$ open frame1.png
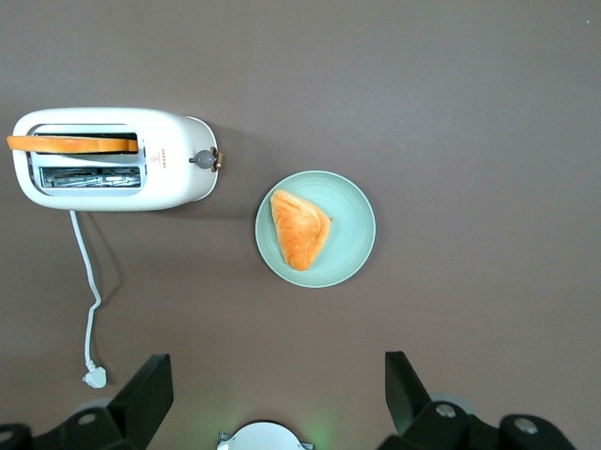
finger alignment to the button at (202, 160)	left by 4.9 inches, up by 3.9 inches
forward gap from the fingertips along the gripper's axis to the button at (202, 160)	12.8 inches
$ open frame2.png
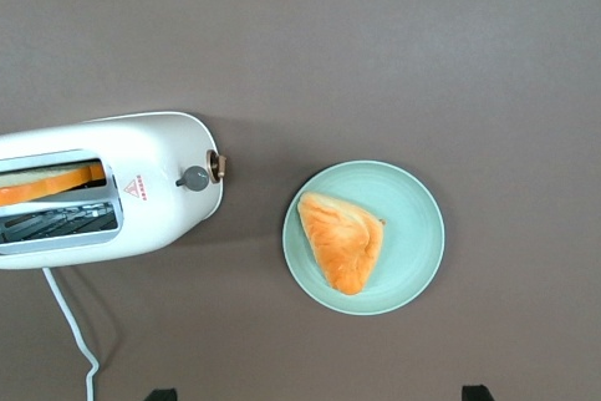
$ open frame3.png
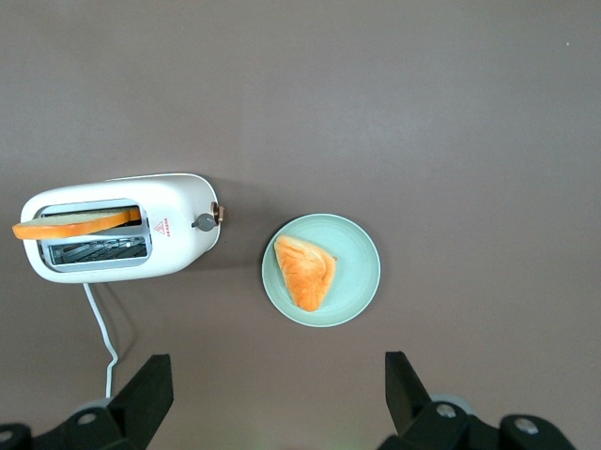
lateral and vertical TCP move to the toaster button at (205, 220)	left by 4.9 inches, up by 0.7 inches
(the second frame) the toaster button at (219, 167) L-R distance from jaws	left by 5.8 inches
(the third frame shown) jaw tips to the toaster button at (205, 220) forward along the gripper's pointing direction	12.9 inches
